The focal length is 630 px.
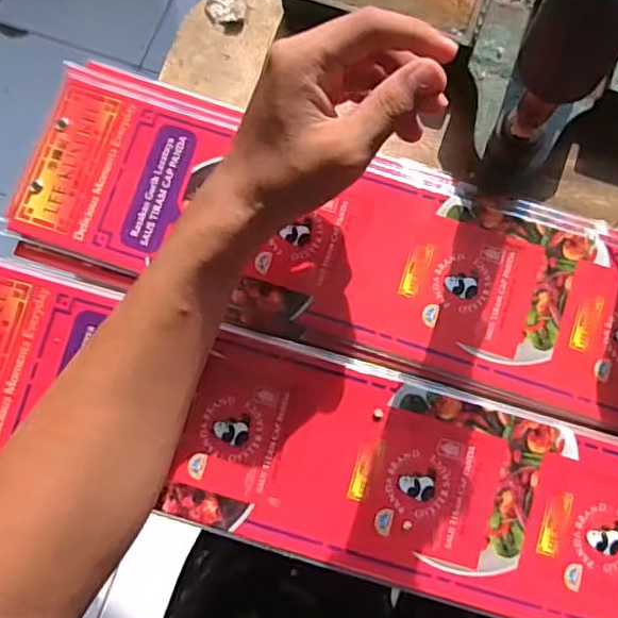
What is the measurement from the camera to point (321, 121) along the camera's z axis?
288 millimetres

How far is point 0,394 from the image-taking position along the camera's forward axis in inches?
15.06

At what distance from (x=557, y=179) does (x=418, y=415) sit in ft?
0.62

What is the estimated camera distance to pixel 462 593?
0.36 meters

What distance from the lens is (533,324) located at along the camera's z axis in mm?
389

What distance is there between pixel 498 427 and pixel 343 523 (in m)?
0.10

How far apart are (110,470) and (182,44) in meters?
0.29

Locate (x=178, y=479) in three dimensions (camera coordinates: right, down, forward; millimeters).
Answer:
(-73, 95, 376)

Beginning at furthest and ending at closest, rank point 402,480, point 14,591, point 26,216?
point 26,216 > point 402,480 > point 14,591

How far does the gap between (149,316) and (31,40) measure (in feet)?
4.08

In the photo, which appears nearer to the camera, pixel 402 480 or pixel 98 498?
pixel 98 498

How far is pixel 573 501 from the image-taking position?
1.190ft

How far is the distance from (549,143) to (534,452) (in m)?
0.19

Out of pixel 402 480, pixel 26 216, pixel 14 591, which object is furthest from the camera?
pixel 26 216

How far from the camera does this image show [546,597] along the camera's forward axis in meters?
0.36

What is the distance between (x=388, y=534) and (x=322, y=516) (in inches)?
1.51

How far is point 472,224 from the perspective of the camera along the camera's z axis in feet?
1.29

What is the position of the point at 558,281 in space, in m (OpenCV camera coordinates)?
(0.159, -0.018, 0.389)

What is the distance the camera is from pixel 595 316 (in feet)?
1.26

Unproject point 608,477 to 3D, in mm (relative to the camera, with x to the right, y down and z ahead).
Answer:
(174, 95, 363)

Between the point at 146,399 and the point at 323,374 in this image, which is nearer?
the point at 146,399

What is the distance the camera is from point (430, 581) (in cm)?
36.4

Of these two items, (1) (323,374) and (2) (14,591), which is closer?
(2) (14,591)
